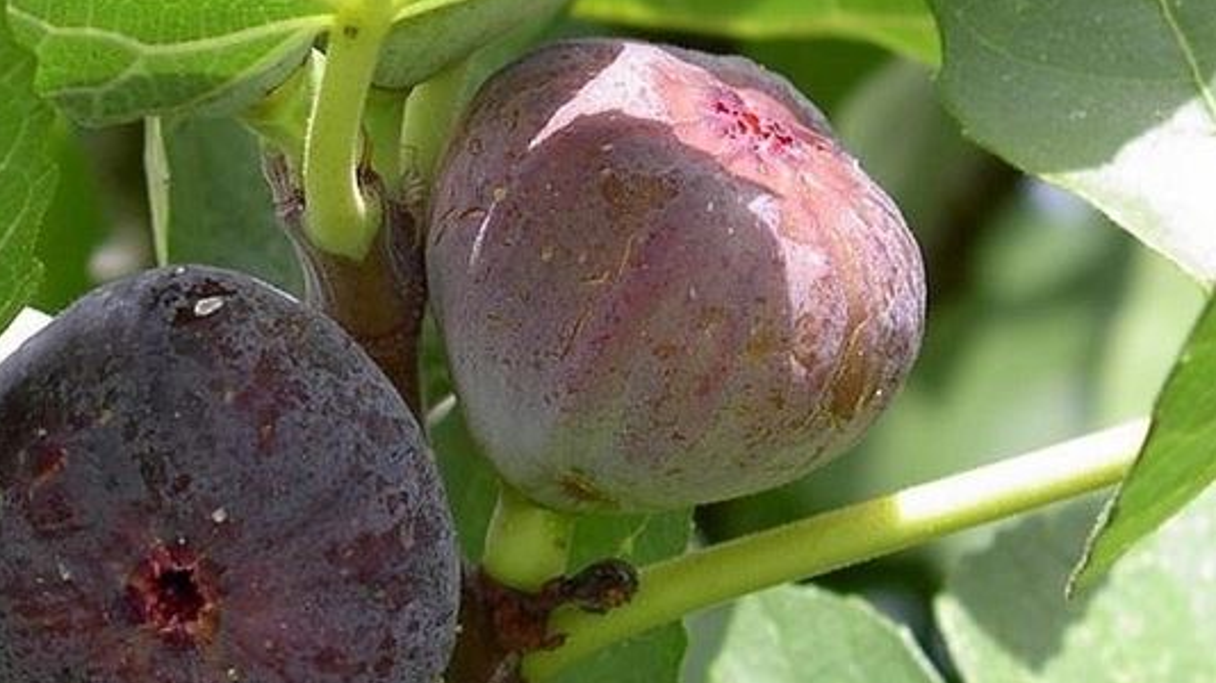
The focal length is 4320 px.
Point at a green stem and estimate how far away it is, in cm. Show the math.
Position in the image: (845, 538)
Edges: (527, 661), (1141, 438)
Apparent size = sqrt((1141 - 527)^2 + (661 - 438)^2) = 653 px
Actual size ≈ 6.6 cm
Distance from the camera = focal length * actual size / apparent size = 4320 * 6.6 / 653 = 43.7 cm
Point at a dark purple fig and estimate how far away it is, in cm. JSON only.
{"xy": [196, 540], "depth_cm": 38.1}
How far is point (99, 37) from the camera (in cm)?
41.1
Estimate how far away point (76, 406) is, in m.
0.385
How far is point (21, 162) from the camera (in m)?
0.408
